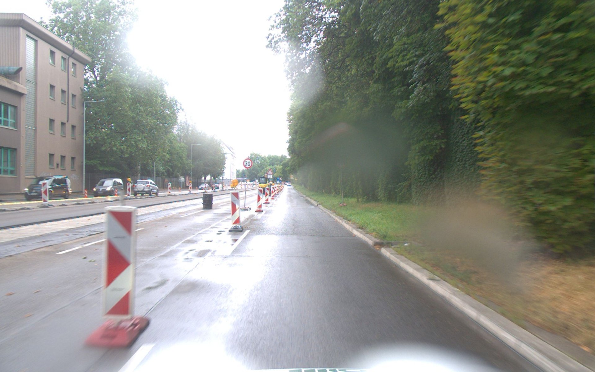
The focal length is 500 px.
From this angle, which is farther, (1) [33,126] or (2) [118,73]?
(2) [118,73]

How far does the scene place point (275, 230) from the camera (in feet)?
54.7

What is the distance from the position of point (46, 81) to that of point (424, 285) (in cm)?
5607

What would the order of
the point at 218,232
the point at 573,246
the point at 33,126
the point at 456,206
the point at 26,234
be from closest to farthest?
the point at 573,246
the point at 26,234
the point at 218,232
the point at 456,206
the point at 33,126

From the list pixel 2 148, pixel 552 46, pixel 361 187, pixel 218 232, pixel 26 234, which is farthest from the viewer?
pixel 2 148

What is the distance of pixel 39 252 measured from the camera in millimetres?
10014

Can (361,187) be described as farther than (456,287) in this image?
Yes

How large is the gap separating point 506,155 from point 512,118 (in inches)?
26.3

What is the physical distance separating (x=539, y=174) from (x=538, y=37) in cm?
183

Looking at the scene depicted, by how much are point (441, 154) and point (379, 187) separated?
978cm

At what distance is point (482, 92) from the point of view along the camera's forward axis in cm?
786

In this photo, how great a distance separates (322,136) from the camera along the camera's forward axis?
5897cm

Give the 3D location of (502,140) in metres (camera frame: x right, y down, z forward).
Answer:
(3.28, -0.66, 8.18)

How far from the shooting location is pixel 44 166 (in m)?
53.7

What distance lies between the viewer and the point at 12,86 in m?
46.8

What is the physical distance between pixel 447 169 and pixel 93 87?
59.9 meters

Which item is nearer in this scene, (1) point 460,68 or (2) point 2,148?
(1) point 460,68

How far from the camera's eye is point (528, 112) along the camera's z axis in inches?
296

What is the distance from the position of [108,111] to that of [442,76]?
60941 mm

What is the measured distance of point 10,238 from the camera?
13002 millimetres

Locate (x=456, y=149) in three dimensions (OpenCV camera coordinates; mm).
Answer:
(6057, -1250, 19650)

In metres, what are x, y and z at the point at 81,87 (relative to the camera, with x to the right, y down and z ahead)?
(-27.88, -11.52, 63.23)

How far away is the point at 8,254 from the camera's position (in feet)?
33.4
